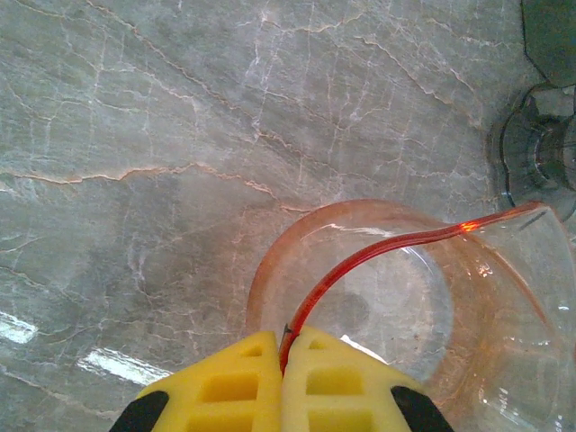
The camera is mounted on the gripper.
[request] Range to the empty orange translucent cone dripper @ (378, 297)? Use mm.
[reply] approx. 208 millimeters
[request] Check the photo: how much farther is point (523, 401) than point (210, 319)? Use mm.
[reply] approx. 75 millimeters
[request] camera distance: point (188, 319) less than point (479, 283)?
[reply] yes
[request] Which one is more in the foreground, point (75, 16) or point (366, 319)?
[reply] point (75, 16)
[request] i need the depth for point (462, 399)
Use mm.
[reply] approx. 234 millimeters
